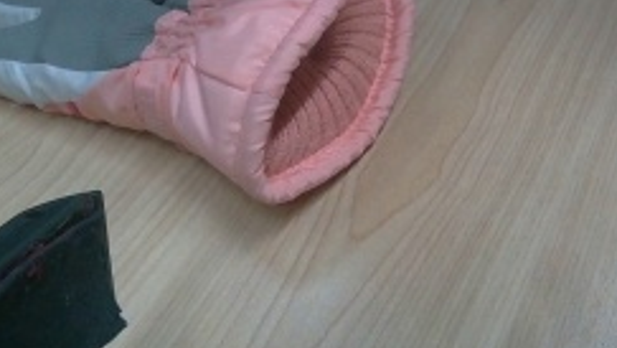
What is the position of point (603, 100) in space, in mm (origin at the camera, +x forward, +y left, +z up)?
(174, -94, 23)

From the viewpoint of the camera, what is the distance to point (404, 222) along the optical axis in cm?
15.5

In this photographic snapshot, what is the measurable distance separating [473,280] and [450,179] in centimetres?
3.5

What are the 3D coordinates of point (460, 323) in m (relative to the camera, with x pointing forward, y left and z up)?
(0.132, -0.037, -0.037)

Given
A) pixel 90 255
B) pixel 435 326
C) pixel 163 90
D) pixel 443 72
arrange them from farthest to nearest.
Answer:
pixel 443 72, pixel 163 90, pixel 435 326, pixel 90 255

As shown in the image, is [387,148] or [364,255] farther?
[387,148]

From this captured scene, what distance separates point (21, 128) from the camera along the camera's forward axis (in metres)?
0.216

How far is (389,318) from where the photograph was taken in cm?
13.6

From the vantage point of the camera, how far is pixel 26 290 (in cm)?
7.0

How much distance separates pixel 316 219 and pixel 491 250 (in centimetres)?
5.0

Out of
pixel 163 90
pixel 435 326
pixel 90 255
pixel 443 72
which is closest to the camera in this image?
pixel 90 255

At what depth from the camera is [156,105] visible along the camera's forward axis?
0.168 meters

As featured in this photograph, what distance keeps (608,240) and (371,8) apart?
0.331 ft

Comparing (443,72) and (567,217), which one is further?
(443,72)

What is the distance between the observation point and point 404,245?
15.0 centimetres

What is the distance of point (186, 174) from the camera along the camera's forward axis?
18.4 cm

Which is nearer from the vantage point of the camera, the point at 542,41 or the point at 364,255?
the point at 364,255

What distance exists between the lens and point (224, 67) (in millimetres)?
151

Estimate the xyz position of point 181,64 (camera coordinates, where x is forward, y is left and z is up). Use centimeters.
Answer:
(16.1, 3.7, 3.1)

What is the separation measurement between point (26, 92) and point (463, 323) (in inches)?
7.00

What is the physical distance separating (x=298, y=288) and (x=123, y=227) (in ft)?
0.205

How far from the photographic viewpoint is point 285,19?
15.0cm

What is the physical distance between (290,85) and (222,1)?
0.113 ft
